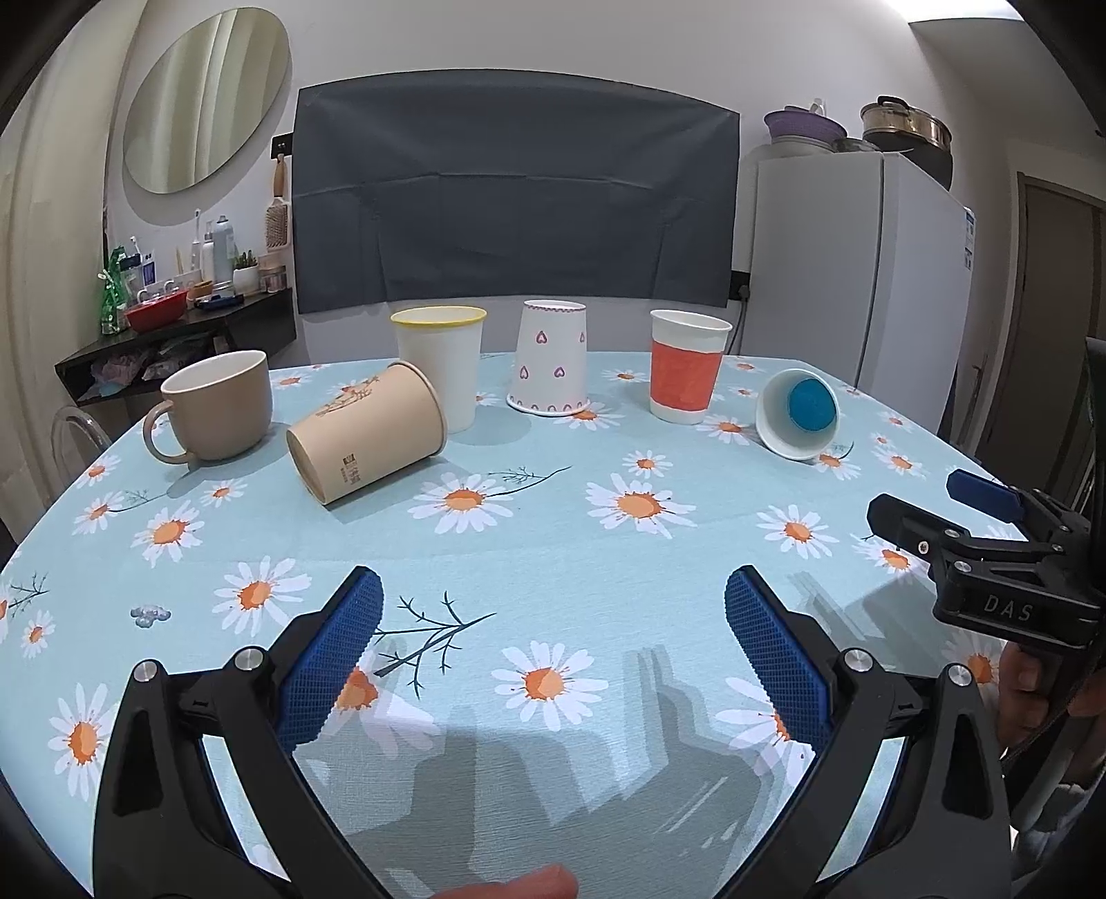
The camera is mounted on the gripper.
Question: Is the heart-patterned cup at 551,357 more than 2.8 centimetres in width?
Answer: Yep.

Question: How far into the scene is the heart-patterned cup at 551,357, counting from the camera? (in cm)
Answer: Roughly 34.6 centimetres.

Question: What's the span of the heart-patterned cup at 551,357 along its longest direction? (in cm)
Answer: Roughly 9.8 centimetres.

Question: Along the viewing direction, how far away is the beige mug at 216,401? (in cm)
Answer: Roughly 23.5 centimetres.

